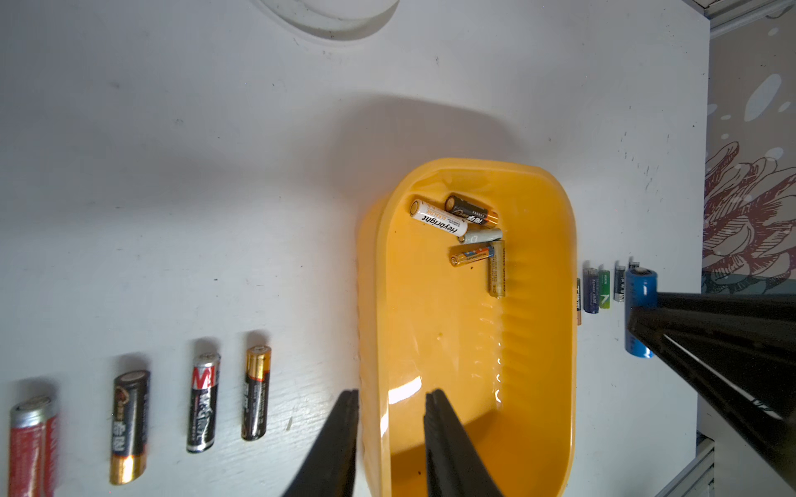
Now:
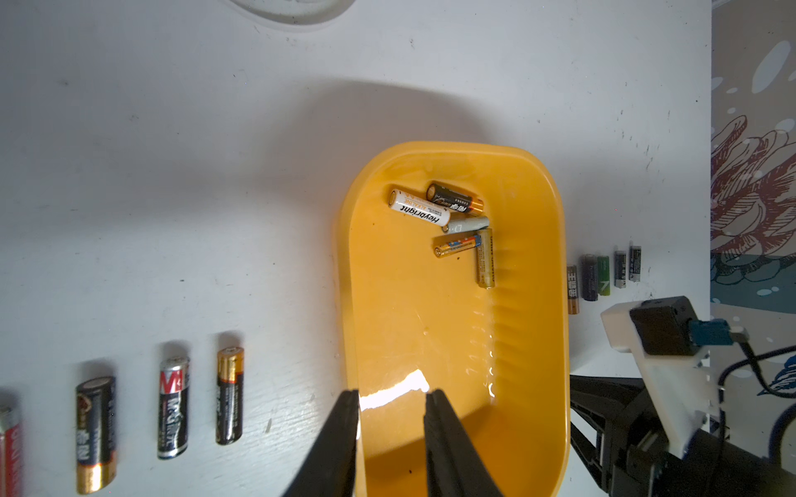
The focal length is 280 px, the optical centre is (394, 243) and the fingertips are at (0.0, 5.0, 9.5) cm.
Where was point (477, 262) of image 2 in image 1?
[489, 272]
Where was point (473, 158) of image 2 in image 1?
[492, 173]
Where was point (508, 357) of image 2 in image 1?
[514, 364]
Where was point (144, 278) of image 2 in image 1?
[181, 276]
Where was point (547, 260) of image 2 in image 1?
[557, 272]
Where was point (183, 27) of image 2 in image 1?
[228, 38]
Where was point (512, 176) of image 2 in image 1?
[527, 192]
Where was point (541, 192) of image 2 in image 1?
[554, 208]
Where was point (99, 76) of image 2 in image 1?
[148, 81]
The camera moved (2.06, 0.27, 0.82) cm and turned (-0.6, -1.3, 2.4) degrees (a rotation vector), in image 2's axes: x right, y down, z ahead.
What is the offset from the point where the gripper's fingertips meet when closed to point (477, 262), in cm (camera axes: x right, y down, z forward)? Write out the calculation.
In image 1: (489, 272)
Lens distortion: small
Corrected for the turn = (489, 272) rotated by (0.6, 1.3, -2.4) degrees = (497, 265)
Shift in x = 497 - 477 = 20 px
Pixels from centre = 497 - 394 = 103 px
Depth = (focal length · move right - pixels from centre · move ahead) / shift = (280 · 2.06 - 103 · 0.82) / 20 = (576.8 - 84.46) / 20 = 492.34 / 20 = 24.6 cm
Right of the camera = (x - centre x) · depth / focal length = (477 - 394) · 24.6 / 280 = 7.3 cm
Down from the camera = (y - centre y) · depth / focal length = (262 - 243) · 24.6 / 280 = 1.7 cm
Offset = (right, down, depth) - fingertips = (7.3, 1.7, 24.6) - (0.0, 5.0, 9.5) = (7.3, -3.3, 15.1) cm
Between the fingers? no
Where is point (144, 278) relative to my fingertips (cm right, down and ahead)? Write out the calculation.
In image 1: (181, 276)
Lens distortion: small
Corrected for the turn = (181, 276) rotated by (0.6, 1.3, -2.4) degrees = (193, 281)
Shift in x = 193 - 144 = 49 px
Pixels from centre = 193 - 394 = -201 px
Depth = (focal length · move right - pixels from centre · move ahead) / shift = (280 · 2.06 - (-201) · 0.82) / 49 = (576.8 - (-164.82)) / 49 = 741.62 / 49 = 15.1 cm
Right of the camera ≈ -13.5 cm
Down from the camera ≈ 1.7 cm
Offset = (right, down, depth) - fingertips = (-13.5, 1.7, 15.1) - (0.0, 5.0, 9.5) = (-13.5, -3.3, 5.6) cm
Between the fingers? no
